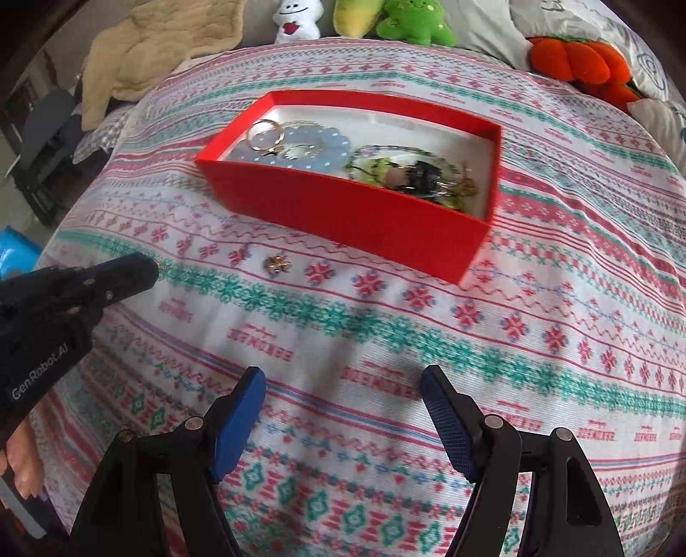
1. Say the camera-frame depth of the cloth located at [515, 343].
120 millimeters
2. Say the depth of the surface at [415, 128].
143 millimeters
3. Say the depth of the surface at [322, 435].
116 millimeters
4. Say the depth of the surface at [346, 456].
109 millimeters
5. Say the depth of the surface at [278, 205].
151 millimeters
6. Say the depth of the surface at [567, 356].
110 millimeters
